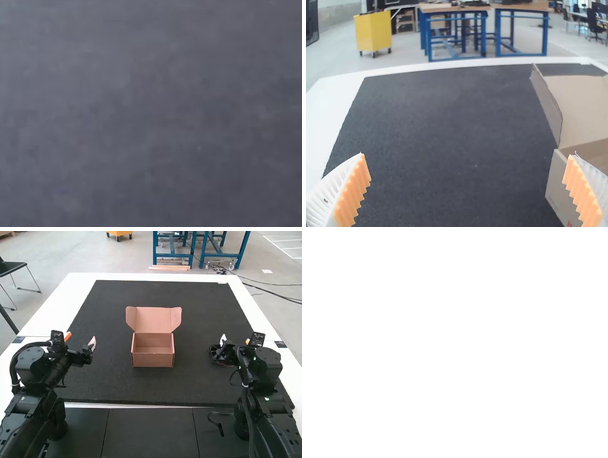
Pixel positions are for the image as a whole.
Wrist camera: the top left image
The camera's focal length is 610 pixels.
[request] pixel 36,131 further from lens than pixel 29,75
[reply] no
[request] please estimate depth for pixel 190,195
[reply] 42.8 cm
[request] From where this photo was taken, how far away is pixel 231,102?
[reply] 53.0 cm
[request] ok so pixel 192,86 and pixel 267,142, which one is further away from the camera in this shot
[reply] pixel 192,86
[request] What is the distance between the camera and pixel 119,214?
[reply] 42.1 cm
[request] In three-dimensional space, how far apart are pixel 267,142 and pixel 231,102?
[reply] 7.2 cm
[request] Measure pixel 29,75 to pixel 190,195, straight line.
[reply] 28.2 cm
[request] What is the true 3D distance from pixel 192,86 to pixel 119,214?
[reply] 18.3 cm
